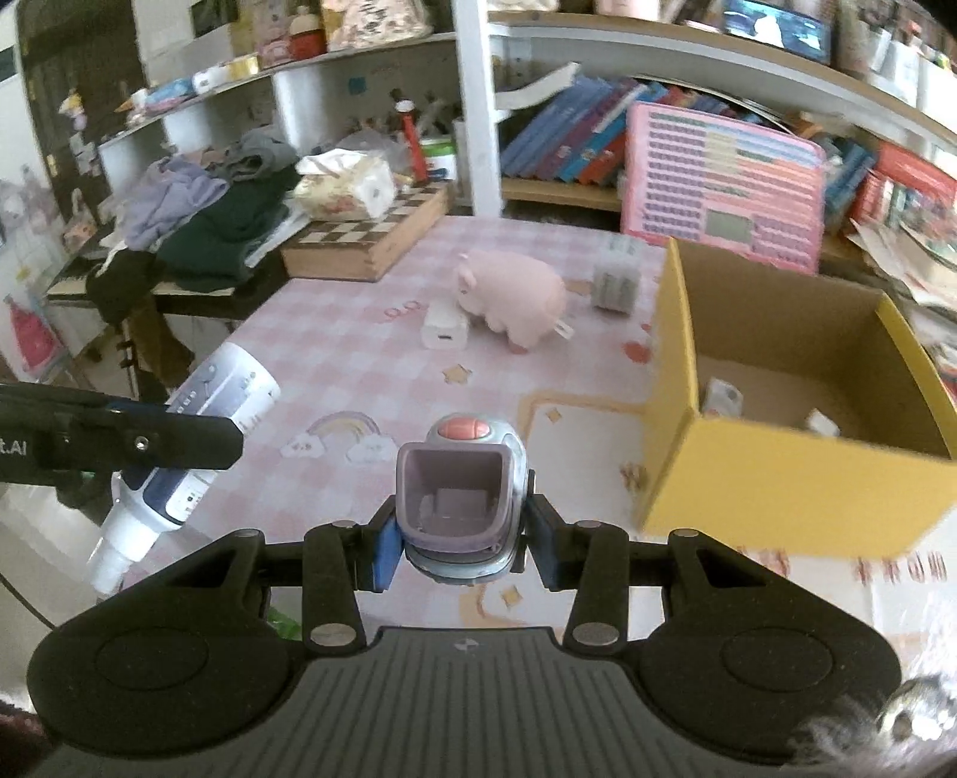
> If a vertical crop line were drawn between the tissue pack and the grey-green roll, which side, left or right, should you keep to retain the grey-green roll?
right
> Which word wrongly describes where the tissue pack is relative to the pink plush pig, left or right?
right
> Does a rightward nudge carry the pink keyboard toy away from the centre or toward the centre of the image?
away from the centre
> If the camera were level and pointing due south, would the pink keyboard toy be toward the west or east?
west
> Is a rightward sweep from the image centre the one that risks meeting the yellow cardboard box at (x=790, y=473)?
yes
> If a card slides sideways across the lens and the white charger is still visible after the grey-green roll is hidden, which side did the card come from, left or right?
right
